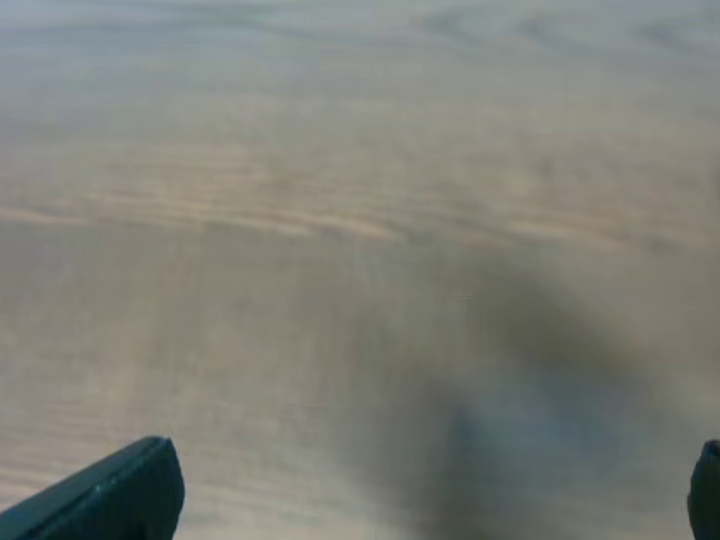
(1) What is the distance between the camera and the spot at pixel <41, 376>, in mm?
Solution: About 344 mm from the camera.
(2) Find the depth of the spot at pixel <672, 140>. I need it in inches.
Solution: The camera is 15.6 in from the spot at pixel <672, 140>.
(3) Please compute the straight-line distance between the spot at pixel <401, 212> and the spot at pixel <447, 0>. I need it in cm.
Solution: My estimate is 26.8 cm.
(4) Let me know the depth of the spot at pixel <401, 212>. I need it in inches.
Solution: 15.1 in or so.
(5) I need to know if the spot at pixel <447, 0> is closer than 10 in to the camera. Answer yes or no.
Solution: no
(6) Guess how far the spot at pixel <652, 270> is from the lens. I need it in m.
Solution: It's about 0.334 m away.
